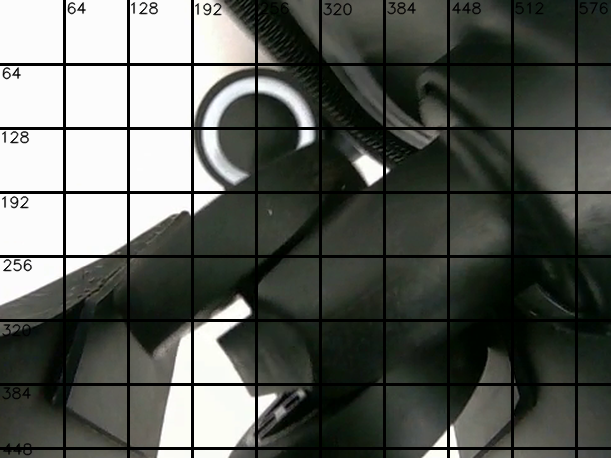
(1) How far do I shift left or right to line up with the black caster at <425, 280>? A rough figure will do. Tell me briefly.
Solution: Approximately 2 cm right.
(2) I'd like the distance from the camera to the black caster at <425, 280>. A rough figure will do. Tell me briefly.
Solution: 7 cm or so.
